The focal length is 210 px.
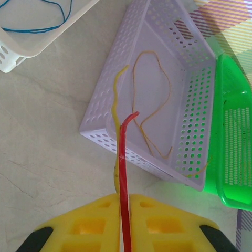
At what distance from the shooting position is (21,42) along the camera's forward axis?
10.41 inches

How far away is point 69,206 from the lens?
0.935ft

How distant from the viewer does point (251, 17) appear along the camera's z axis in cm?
47.9

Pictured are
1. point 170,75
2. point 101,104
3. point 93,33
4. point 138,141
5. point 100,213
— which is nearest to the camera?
point 100,213

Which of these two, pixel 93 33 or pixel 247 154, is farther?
pixel 247 154

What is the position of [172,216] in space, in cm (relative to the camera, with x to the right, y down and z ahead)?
(1.6, 3.1, 7.1)

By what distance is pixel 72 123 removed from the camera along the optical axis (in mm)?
305

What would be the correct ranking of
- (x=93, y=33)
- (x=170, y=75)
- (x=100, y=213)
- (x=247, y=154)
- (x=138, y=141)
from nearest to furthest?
1. (x=100, y=213)
2. (x=93, y=33)
3. (x=138, y=141)
4. (x=170, y=75)
5. (x=247, y=154)

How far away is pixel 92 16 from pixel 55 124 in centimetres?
20.6

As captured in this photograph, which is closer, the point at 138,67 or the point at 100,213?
the point at 100,213

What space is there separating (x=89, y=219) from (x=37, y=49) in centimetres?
17.8

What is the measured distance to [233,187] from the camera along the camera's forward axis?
1.946 feet

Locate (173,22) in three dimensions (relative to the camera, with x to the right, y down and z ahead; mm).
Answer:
(103, -227, 451)

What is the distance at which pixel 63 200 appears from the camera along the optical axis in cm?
27.9

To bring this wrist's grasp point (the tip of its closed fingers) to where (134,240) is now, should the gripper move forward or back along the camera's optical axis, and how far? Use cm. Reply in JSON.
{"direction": "back", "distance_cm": 3.5}

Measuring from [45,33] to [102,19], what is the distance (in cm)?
12.8

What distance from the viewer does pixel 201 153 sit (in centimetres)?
41.7

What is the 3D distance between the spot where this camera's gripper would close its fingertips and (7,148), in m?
0.20

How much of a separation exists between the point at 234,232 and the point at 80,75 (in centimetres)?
68.4

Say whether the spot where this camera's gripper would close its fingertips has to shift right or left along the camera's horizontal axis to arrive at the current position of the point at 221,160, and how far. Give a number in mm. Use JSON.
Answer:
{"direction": "right", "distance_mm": 191}

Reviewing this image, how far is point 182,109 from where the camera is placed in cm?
50.7

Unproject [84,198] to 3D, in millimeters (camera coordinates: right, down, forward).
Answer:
(-62, 107, 302)

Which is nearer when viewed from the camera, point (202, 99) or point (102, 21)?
point (102, 21)

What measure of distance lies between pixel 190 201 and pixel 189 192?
0.02m

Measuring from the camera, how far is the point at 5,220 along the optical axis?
22.9cm

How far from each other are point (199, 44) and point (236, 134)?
32.1 centimetres

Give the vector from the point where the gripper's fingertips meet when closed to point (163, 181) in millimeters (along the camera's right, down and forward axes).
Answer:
(80, 82, 344)
